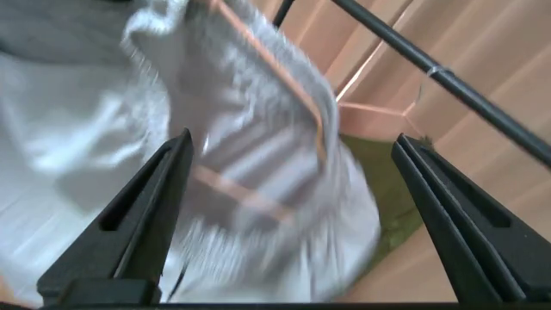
At what distance from the camera does the spot at pixel [394, 238] appear in metres?
The image puts the spot at pixel [394, 238] at a depth of 0.614 meters.
What is the Euclidean distance between the spot at pixel [368, 147] and the spot at pixel [394, 238] in metres?
The actual distance between the spot at pixel [368, 147] and the spot at pixel [394, 238] is close to 0.247 meters.
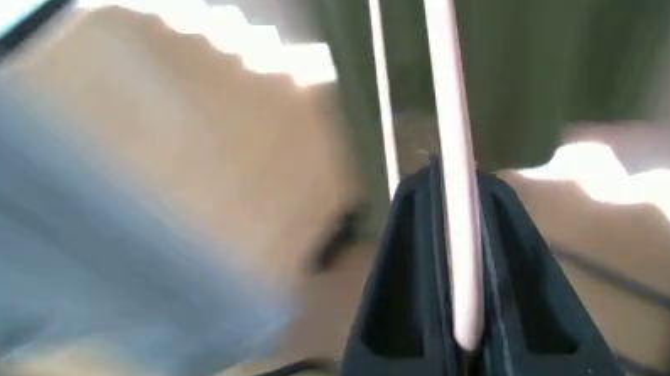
At what distance from the camera does the spot at pixel [318, 314] appear in metres?
The image puts the spot at pixel [318, 314] at a depth of 1.155 meters.
What is the Euclidean distance between the spot at pixel [318, 314] and the spot at pixel [660, 245] in metres?
The actual distance between the spot at pixel [318, 314] and the spot at pixel [660, 245] is close to 0.732 meters.
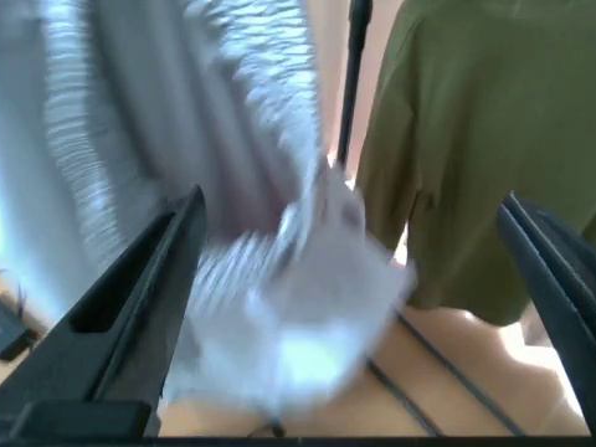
At what distance from the camera does the spot at pixel [515, 73] appear in metres?
The image puts the spot at pixel [515, 73] at a depth of 0.375 meters.
What is the Euclidean distance between the spot at pixel [535, 76] and the spot at pixel [419, 180] in metres?
The actual distance between the spot at pixel [535, 76] and the spot at pixel [419, 180] is close to 0.175 meters.
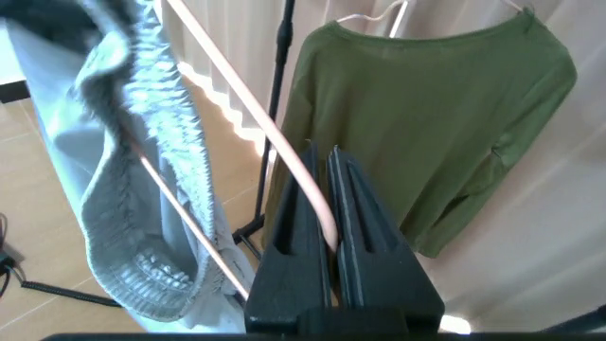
At what distance from the camera does the spot at pixel [14, 214] appear in metres?
The image puts the spot at pixel [14, 214] at a depth of 1.161 meters.
What is the Euclidean distance between the spot at pixel [316, 54] and the spot at pixel [448, 207] in metres?
The actual distance between the spot at pixel [316, 54] and the spot at pixel [448, 207] is close to 0.500 meters.
